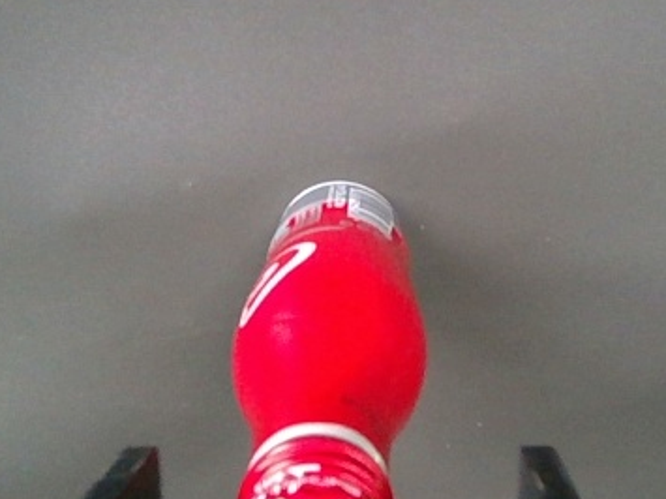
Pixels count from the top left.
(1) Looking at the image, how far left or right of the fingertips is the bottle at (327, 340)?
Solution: left: 0.002 meters
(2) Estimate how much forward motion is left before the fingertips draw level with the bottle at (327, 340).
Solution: 0.018 meters
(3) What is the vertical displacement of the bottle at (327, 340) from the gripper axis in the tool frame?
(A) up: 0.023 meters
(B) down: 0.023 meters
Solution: A
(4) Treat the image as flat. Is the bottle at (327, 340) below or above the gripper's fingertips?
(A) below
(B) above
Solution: B
